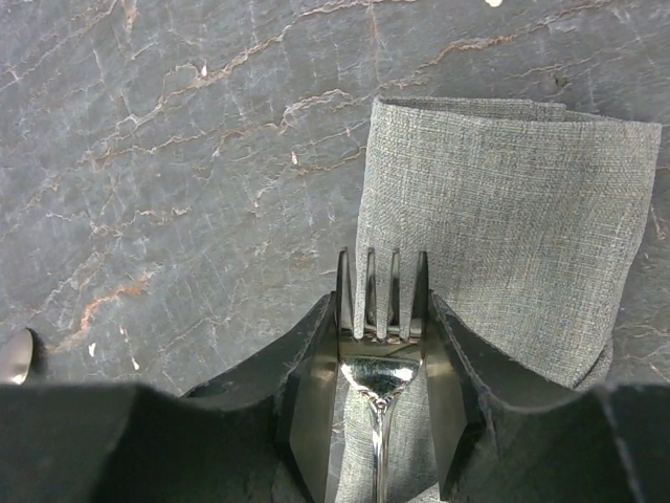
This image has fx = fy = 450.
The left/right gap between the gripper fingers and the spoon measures 11.5 inches to the left.
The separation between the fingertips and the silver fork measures 0.7 inches.
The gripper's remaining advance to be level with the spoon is 3.2 inches.
